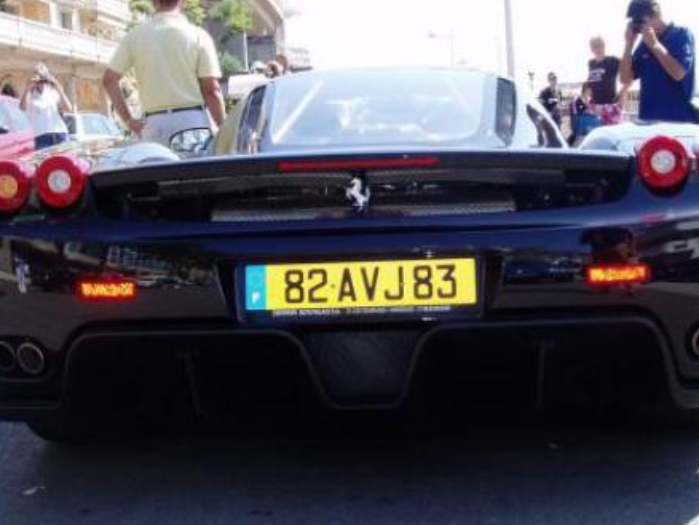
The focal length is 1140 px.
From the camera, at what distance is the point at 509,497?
312 cm

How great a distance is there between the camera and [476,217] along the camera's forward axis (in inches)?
118

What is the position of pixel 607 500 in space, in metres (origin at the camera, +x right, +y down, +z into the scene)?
(0.70, 0.65, 3.07)

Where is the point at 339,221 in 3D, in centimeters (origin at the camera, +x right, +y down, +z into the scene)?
(-3, -11, 302)

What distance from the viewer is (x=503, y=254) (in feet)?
9.66

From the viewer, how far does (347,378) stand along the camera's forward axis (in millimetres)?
3053

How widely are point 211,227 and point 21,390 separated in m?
0.73

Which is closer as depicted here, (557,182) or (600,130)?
(557,182)

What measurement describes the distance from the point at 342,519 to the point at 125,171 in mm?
1114

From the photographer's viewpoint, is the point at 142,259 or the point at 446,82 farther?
the point at 446,82

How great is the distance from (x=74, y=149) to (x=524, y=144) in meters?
1.44

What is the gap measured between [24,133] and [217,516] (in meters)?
14.8

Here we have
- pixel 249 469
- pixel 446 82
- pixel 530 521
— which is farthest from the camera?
pixel 446 82

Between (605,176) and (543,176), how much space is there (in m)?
0.18

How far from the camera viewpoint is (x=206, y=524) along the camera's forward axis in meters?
3.02

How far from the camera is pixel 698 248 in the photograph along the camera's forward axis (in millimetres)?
3014

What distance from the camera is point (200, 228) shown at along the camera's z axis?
121 inches

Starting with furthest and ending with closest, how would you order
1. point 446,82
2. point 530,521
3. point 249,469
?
1. point 446,82
2. point 249,469
3. point 530,521

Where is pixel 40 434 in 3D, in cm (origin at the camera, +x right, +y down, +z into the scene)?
(-99, 55, 367)

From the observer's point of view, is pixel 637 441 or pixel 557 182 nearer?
pixel 557 182

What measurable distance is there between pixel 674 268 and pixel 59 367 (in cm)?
169

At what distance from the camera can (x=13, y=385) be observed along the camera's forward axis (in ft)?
10.6

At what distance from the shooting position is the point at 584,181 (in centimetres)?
305
